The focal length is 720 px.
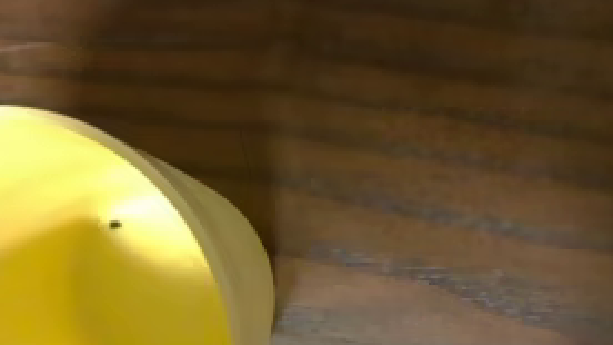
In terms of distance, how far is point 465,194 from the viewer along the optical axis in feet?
0.560

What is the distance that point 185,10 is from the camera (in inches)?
7.05

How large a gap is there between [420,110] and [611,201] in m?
0.047

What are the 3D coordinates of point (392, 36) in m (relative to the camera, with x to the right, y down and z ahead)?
(0.019, -0.031, 0.173)

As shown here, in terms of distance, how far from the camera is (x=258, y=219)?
0.176 metres

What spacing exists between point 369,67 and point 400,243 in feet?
0.138

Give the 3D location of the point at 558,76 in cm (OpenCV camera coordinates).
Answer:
(5.6, -2.1, 16.9)

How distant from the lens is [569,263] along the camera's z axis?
0.551ft

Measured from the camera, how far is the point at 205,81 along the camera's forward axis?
0.585ft

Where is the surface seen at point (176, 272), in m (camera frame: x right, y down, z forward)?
(-0.033, 0.025, 0.178)

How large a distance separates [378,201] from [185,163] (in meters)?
0.048

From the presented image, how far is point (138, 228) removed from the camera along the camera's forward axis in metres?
0.178

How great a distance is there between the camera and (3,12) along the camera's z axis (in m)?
0.185

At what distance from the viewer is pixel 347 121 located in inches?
6.86

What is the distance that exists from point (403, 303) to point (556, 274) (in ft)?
0.115

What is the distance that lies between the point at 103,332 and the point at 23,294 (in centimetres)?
2.7

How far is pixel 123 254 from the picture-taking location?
0.586 feet
